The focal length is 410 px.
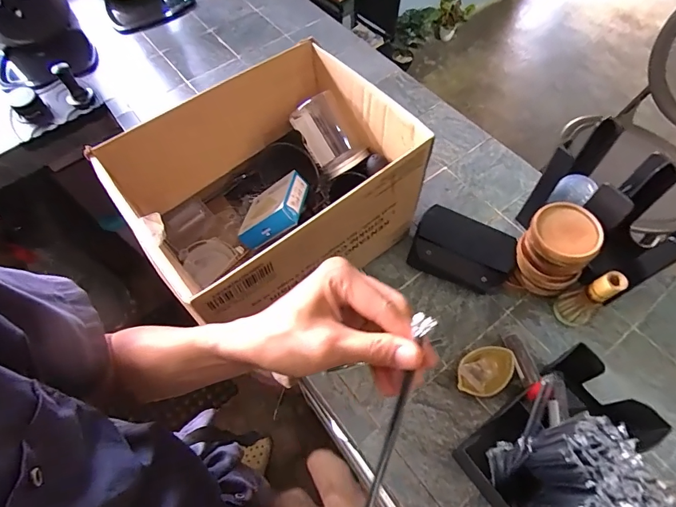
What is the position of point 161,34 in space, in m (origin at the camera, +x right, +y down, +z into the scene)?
(-0.506, -0.629, 1.163)

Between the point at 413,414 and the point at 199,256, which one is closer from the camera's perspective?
the point at 413,414

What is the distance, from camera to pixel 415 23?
96.37 inches

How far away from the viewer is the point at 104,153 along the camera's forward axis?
592 millimetres

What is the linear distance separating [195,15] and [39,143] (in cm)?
57.5

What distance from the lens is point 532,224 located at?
0.64m

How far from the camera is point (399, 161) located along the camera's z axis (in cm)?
55.3

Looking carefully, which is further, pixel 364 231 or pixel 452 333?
pixel 452 333

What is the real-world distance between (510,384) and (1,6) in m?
1.44

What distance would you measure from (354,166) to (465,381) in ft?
1.28

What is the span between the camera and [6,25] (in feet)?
3.44

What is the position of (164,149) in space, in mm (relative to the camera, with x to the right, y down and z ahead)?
(-275, -165, 645)

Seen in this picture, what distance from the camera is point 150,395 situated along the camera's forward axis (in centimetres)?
44.4

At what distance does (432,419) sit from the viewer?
2.065 feet

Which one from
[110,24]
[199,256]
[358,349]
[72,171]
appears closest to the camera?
[358,349]

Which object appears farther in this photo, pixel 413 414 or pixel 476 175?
pixel 476 175

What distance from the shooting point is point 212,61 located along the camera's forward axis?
1.07 m

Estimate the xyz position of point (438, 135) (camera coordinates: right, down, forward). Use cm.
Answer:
(23.1, -27.1, 93.5)

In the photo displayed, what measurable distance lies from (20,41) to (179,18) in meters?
0.42

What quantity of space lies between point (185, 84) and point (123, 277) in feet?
3.29

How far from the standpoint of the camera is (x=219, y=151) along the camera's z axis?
700 mm

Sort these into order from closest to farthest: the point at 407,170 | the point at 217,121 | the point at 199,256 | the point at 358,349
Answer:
the point at 358,349 < the point at 407,170 < the point at 217,121 < the point at 199,256

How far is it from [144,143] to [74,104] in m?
0.55
